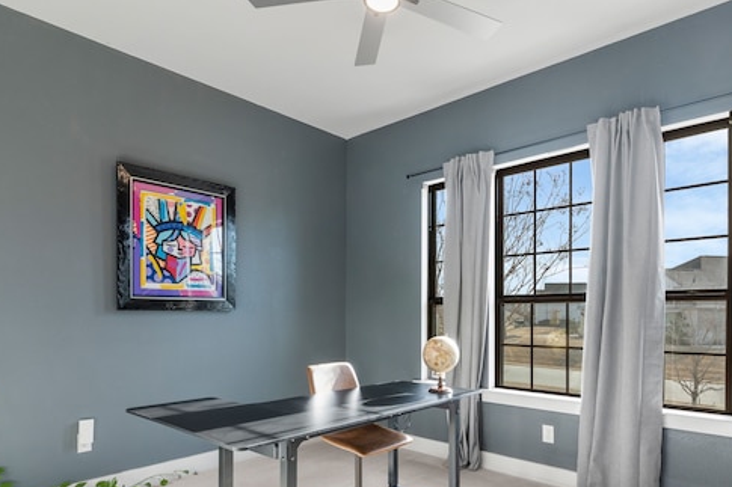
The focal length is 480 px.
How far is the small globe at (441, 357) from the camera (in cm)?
275.4
